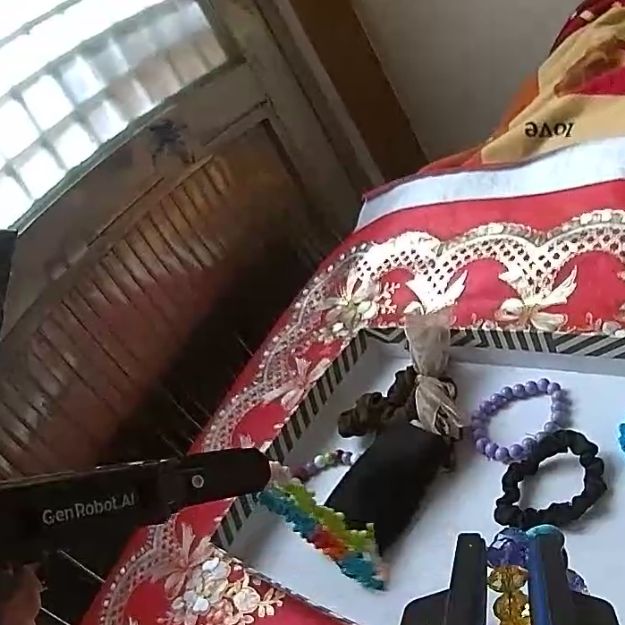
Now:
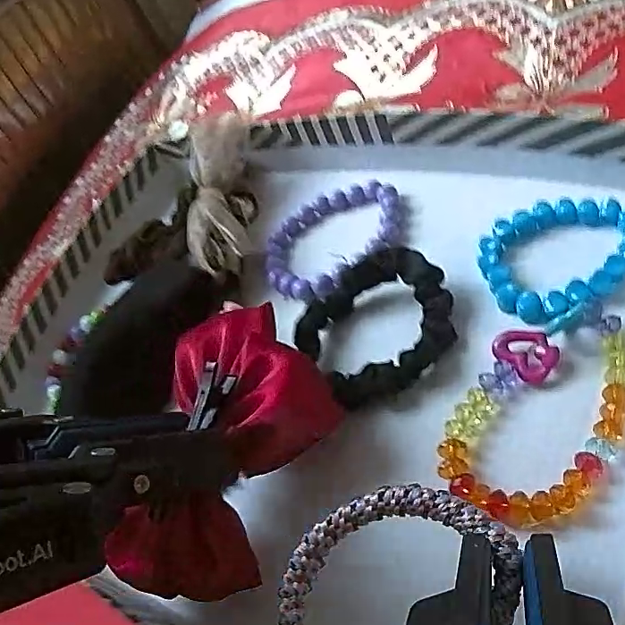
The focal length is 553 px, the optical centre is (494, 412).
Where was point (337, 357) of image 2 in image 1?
[530, 499]
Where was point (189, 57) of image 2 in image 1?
[368, 246]
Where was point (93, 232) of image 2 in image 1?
[320, 393]
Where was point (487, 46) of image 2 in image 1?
[613, 268]
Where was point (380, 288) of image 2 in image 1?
[556, 456]
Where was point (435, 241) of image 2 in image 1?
[589, 424]
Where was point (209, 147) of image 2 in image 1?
[423, 345]
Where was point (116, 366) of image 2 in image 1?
[372, 495]
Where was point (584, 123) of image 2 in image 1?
out of view
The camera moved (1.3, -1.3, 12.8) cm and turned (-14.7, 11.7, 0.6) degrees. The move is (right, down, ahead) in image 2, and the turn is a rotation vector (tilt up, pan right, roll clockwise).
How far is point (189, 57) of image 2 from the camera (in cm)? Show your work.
Same point in image 1: (368, 246)
Lens distortion: too large to triangulate
Estimated depth ≈ 35.8 cm
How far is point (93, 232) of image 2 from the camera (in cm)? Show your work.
Same point in image 1: (320, 393)
Lens distortion: too large to triangulate
Estimated depth ≈ 25.4 cm
